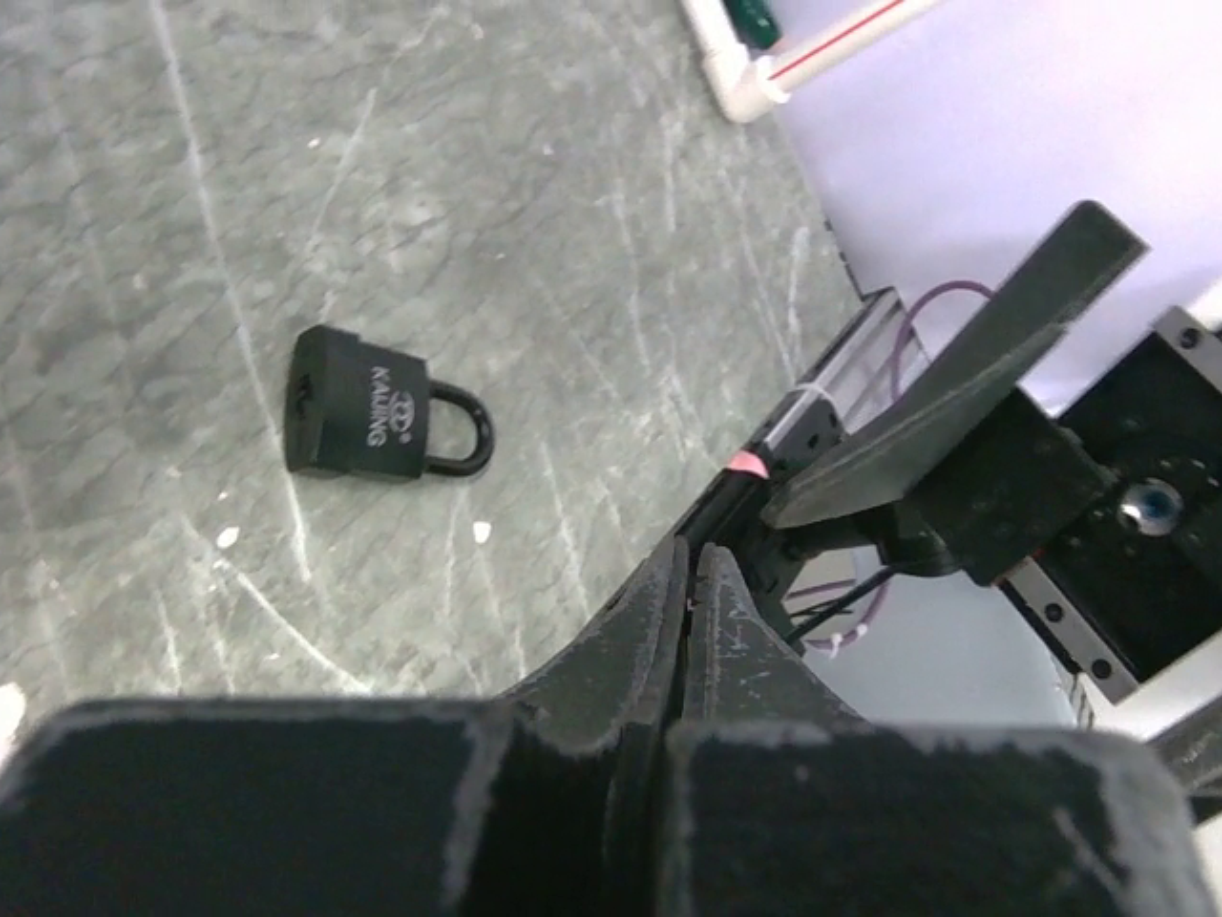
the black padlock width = 5.2 cm
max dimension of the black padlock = 8.5 cm
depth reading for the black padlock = 31.6 cm
